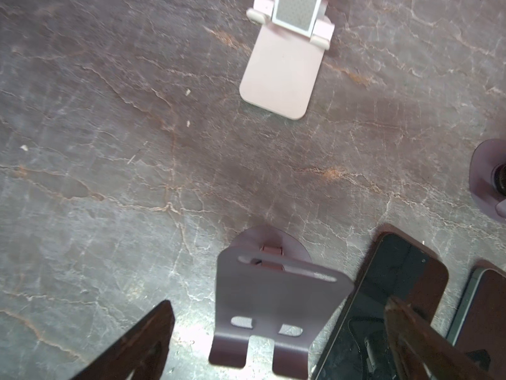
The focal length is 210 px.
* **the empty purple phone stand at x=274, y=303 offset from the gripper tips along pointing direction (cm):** 0.6
